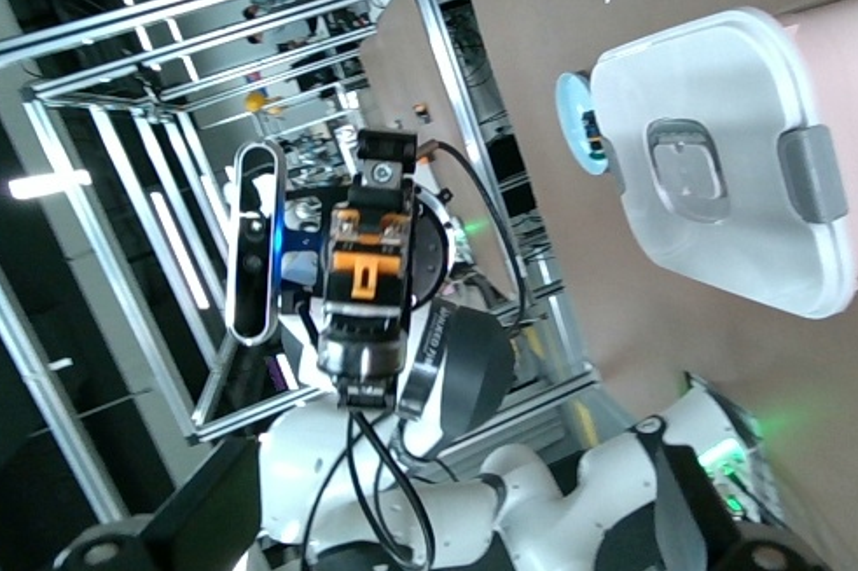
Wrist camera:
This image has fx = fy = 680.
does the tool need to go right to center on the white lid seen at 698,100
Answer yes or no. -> yes
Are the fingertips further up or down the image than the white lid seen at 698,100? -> down
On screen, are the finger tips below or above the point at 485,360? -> below
